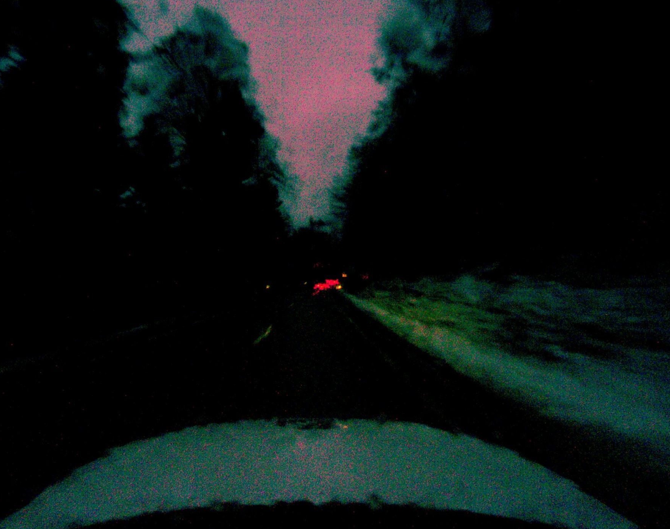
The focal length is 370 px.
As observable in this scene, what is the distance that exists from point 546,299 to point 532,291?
57 cm

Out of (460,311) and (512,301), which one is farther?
(460,311)

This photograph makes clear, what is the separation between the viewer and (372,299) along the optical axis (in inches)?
855

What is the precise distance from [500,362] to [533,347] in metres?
0.81

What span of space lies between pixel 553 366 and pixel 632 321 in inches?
47.9

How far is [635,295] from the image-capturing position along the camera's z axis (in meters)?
6.19

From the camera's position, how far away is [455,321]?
10.1 metres

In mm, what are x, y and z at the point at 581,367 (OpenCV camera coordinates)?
(3456, 1419, 5411)

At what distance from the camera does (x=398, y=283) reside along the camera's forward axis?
19.2 m

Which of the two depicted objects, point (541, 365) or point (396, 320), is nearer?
point (541, 365)

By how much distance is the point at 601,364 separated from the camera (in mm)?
5369

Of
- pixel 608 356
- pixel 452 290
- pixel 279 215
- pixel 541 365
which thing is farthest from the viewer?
pixel 279 215

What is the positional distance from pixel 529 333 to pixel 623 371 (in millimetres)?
2376

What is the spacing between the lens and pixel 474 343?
8.22 m

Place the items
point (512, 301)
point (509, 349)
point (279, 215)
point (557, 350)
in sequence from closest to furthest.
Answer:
point (557, 350) < point (509, 349) < point (512, 301) < point (279, 215)

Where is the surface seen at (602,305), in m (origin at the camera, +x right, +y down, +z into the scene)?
(4.48, 0.68, 6.55)

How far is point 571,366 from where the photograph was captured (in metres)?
5.60

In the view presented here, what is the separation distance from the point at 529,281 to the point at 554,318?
1.98m

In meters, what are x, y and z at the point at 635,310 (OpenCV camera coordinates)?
(4.52, 0.69, 5.92)

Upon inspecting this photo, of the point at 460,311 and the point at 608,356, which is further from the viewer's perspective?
the point at 460,311

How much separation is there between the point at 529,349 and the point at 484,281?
4331 millimetres

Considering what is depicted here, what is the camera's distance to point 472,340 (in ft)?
27.6

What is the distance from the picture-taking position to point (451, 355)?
6966mm
